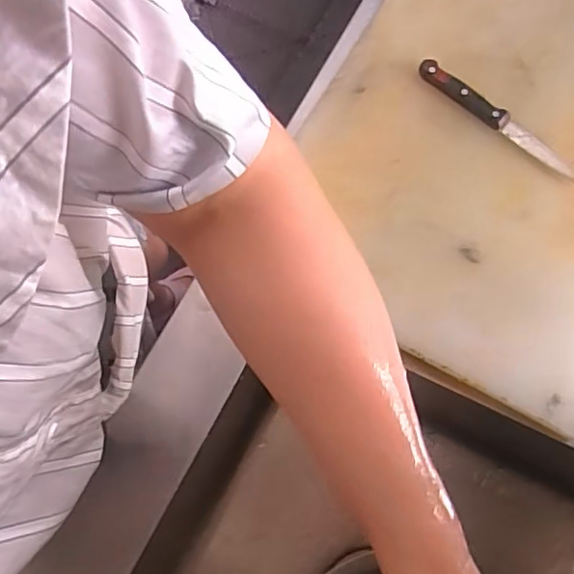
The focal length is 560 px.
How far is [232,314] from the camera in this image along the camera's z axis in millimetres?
269

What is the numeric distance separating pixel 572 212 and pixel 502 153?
81 millimetres

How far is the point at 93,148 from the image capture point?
7.78 inches

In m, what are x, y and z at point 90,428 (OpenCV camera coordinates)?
(-0.101, 0.074, 0.305)

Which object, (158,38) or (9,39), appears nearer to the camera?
(9,39)

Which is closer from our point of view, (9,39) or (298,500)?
(9,39)

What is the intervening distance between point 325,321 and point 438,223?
27.5 centimetres

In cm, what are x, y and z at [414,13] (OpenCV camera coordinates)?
(12.9, -27.3, 56.0)

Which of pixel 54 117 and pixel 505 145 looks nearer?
pixel 54 117

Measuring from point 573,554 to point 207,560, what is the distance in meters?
0.401

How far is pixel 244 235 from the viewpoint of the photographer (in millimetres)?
248

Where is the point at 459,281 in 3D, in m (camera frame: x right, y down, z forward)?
(0.147, -0.005, 0.465)

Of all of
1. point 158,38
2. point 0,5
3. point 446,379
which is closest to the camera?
point 0,5

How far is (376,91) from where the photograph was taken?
0.537 m

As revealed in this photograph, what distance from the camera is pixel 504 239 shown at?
0.471 meters

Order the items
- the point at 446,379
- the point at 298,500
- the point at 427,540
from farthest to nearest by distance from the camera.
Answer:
the point at 298,500 > the point at 446,379 > the point at 427,540

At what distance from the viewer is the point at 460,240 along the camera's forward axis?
476 mm

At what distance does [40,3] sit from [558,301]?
43.8 centimetres

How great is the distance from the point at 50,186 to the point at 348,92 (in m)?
0.456

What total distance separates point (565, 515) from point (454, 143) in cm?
42.8

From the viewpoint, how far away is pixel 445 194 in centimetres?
48.8

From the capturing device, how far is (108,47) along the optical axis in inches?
6.95

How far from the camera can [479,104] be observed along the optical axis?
50.7 centimetres
